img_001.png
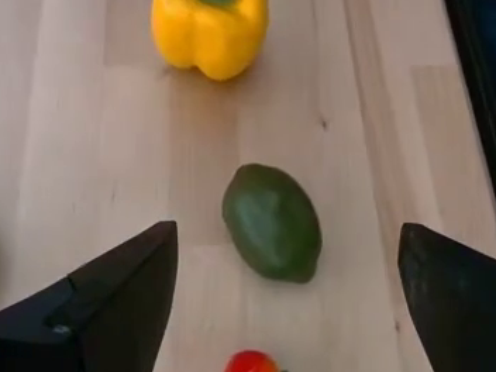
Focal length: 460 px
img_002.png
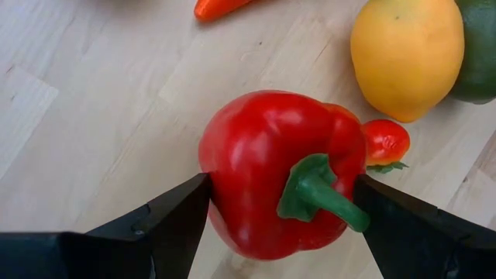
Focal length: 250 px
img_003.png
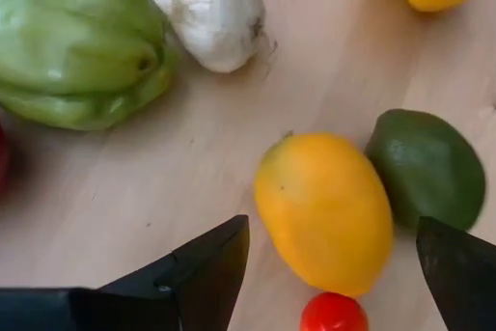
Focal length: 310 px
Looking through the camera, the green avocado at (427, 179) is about 0.139 meters away.
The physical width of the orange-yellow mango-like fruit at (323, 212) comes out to 0.052 meters.
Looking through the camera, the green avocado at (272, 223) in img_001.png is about 0.253 meters away.
